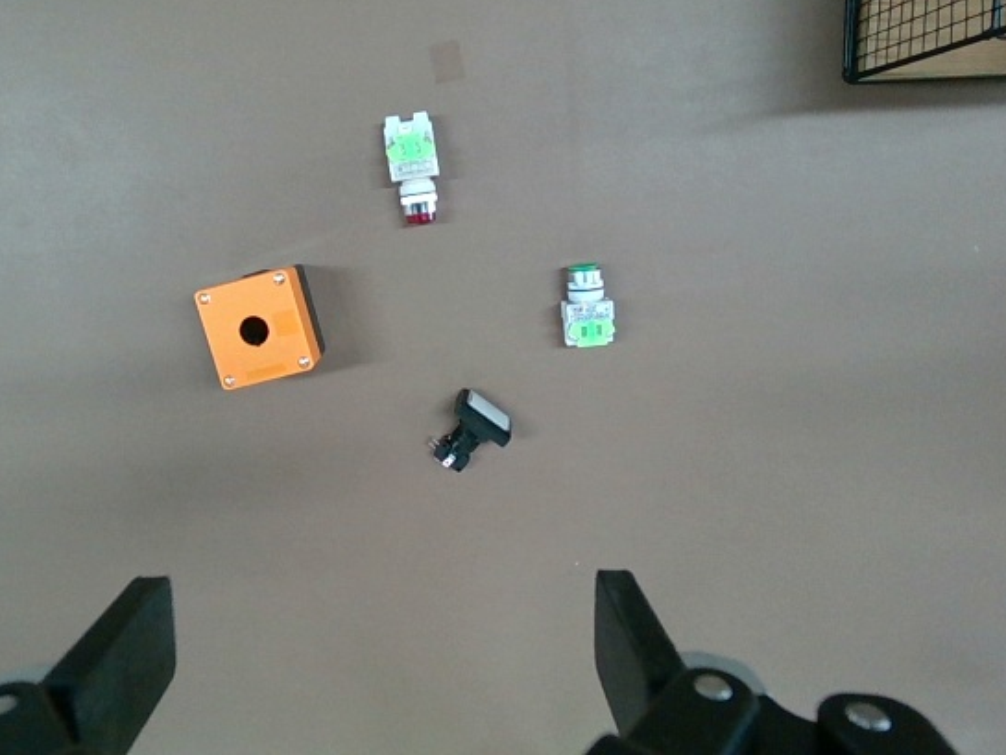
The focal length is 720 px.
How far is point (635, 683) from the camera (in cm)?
12.0
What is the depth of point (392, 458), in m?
0.605
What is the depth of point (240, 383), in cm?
53.1
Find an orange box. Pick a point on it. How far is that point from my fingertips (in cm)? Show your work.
Where the fingertips would meet: at (389, 590), depth: about 16.4 cm
Orange box: at (257, 320), depth: about 53.4 cm
Ahead = object depth - fingertip depth = 53.4 - 16.4 = 37.0 cm
Right of the fingertips: about -12.1 cm
Down from the fingertips: about -6.2 cm
Total distance = sqrt(ahead^2 + right^2 + down^2) = sqrt(37.0^2 + (-12.1)^2 + (-6.2)^2) = 39.4 cm
